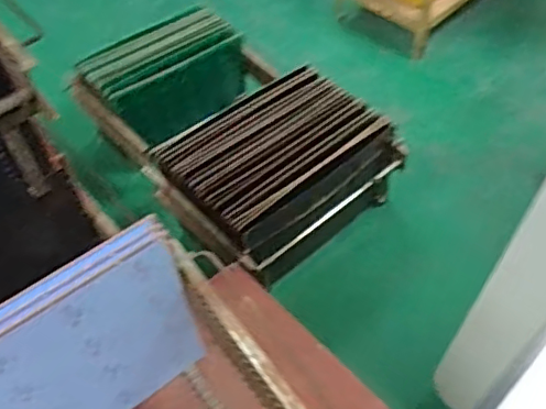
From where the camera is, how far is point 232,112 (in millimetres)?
1591

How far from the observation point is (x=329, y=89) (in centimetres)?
169.5

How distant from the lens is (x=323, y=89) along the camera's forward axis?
1700 millimetres

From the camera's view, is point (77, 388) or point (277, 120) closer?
point (77, 388)

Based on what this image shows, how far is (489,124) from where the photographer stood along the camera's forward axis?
2.045 m

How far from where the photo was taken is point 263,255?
1498 mm

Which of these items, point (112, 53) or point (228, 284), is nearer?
point (228, 284)

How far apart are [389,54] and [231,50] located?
2.165 ft

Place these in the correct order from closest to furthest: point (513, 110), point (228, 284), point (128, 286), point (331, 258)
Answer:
point (128, 286), point (228, 284), point (331, 258), point (513, 110)

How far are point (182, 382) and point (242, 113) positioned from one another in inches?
31.50

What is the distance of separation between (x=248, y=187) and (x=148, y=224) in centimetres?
76.6

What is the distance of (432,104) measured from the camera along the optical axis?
2176 mm

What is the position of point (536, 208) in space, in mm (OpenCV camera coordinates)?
(479, 8, 1070)

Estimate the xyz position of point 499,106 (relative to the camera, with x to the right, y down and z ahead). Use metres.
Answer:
(0.796, -0.347, 2.078)

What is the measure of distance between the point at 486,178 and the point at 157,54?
3.460ft

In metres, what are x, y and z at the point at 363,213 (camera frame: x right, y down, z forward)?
(0.267, 0.027, 1.786)

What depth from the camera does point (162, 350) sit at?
2.920ft

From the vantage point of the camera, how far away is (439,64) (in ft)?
7.426

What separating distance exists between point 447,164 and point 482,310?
2.883 ft

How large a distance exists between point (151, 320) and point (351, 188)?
0.887m

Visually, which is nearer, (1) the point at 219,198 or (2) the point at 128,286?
(2) the point at 128,286

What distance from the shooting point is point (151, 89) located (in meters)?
1.779

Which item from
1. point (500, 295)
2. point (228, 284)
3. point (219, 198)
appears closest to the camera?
point (228, 284)
